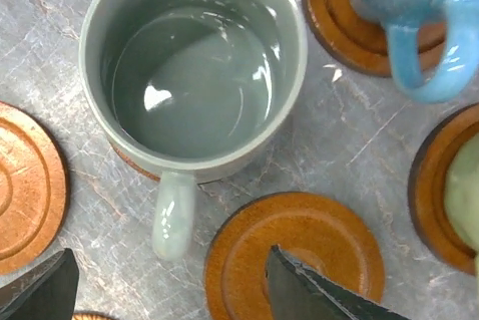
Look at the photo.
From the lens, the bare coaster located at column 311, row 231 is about 10 inches away.
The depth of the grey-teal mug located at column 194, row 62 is 10 inches.
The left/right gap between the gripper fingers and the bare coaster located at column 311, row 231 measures 3 inches to the right.
